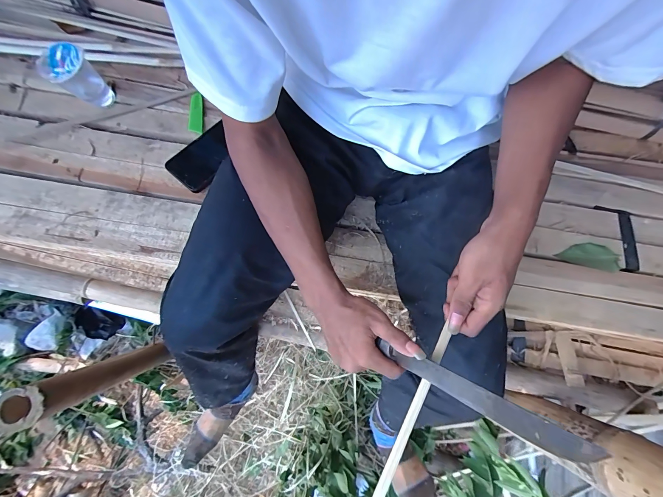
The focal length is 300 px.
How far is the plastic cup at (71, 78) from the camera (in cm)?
53.9
